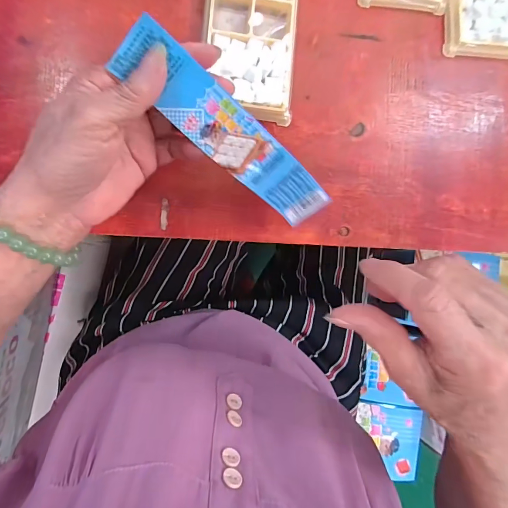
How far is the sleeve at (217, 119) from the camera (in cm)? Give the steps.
Edge pixels: (124, 39), (311, 216)
Real size ≈ 16.9 cm
Size in pixels = √((311 − 124)² + (216 − 39)²) = 257 px
Focal length ≈ 350 px
Depth = focal length × real size / size in pixels = 350 × 16.9 / 257 = 23.0 cm
